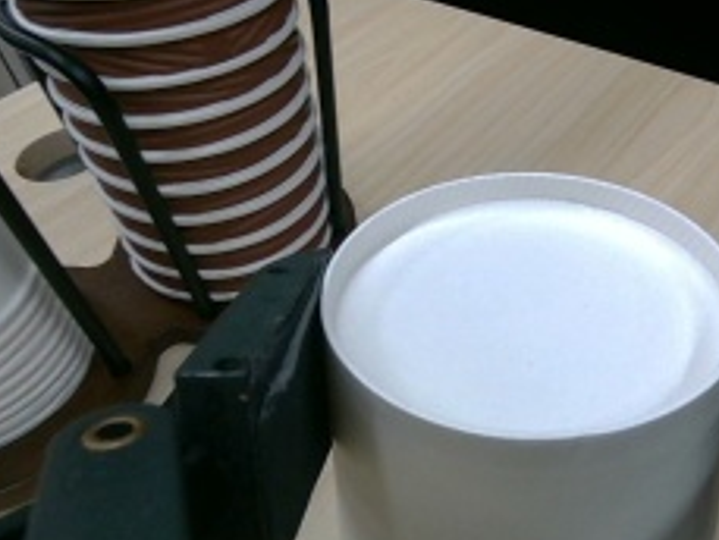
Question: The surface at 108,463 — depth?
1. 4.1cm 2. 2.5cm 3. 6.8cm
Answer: 3. 6.8cm

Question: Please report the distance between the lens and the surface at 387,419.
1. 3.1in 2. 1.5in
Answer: 1. 3.1in

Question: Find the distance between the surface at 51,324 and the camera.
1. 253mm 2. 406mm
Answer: 1. 253mm

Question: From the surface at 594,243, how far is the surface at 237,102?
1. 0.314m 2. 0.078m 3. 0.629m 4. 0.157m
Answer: 4. 0.157m

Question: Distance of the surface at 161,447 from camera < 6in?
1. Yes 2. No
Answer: 1. Yes

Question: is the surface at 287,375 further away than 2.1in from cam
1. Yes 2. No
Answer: 1. Yes

